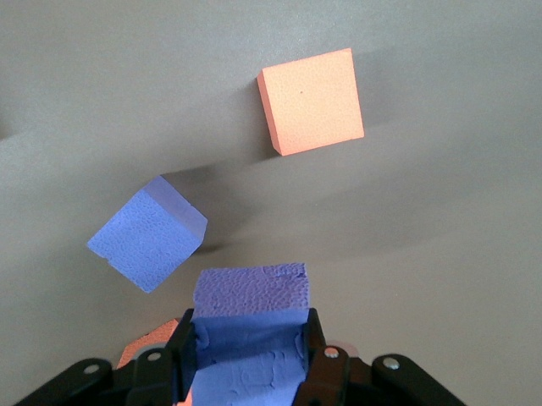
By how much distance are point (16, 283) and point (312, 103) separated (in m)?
0.306

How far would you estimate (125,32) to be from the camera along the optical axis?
0.247 m

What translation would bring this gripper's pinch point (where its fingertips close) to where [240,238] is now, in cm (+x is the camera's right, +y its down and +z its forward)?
(-1.9, -2.8, 14.1)

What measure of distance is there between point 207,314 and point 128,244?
12.8 centimetres

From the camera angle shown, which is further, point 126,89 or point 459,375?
point 459,375

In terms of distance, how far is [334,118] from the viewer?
224 millimetres

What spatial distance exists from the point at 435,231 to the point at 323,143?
0.170 meters

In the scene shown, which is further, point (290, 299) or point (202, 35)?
point (202, 35)

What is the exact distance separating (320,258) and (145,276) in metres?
0.160

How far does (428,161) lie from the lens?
0.981ft

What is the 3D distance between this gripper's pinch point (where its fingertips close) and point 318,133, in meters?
0.132

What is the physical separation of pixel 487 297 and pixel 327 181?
0.226 m

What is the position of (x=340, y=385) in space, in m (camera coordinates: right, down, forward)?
(0.019, 0.052, 0.094)

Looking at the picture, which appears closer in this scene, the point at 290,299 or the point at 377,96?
the point at 290,299

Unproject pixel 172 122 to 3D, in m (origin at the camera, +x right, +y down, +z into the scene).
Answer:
(-0.083, -0.068, 0.270)

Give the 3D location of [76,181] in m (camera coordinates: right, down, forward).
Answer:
(-0.167, -0.019, 0.276)

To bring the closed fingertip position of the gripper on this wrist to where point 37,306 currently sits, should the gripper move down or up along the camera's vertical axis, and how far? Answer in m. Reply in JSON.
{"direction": "down", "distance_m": 0.037}

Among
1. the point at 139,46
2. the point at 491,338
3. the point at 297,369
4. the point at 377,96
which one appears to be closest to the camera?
the point at 297,369

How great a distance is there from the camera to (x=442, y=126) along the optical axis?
0.954 ft

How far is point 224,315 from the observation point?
0.443ft

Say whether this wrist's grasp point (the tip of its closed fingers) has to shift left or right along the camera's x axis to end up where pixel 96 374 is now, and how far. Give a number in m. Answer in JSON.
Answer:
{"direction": "left", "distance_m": 0.045}

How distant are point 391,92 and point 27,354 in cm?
42.1

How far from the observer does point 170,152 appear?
0.277m

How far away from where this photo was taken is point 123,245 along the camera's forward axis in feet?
0.777

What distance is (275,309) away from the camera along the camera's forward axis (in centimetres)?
13.4

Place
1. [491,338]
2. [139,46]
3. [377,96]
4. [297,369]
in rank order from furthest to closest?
1. [491,338]
2. [377,96]
3. [139,46]
4. [297,369]

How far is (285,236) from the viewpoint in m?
0.308
